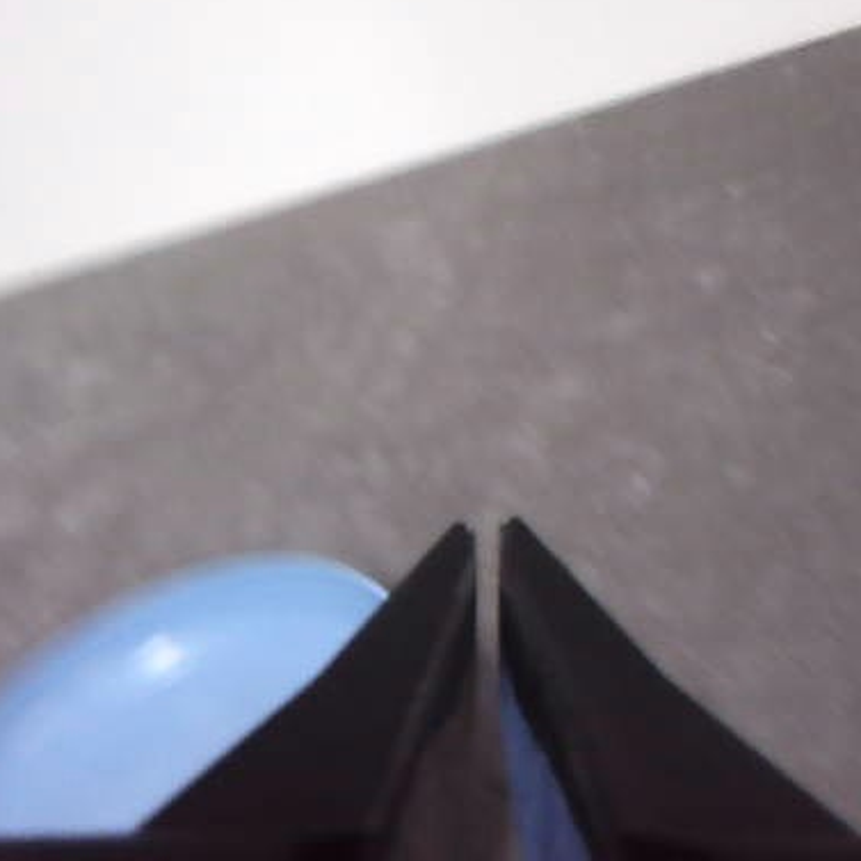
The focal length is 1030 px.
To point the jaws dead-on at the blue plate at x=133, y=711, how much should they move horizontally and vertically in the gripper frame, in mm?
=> Left by 120 mm and down by 185 mm
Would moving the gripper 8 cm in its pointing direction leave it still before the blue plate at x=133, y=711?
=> Yes
